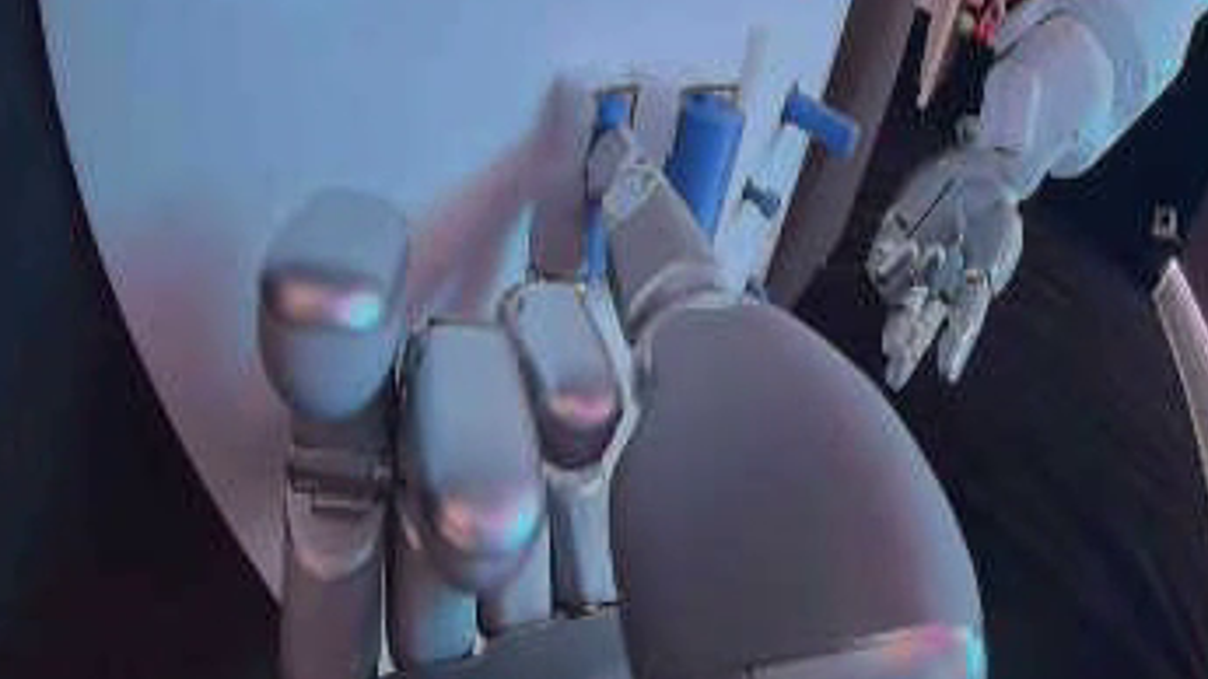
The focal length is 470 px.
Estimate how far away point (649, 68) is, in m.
0.16
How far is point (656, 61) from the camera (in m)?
0.16
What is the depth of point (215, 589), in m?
0.10
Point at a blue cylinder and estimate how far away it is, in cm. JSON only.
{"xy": [709, 127], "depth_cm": 15.4}
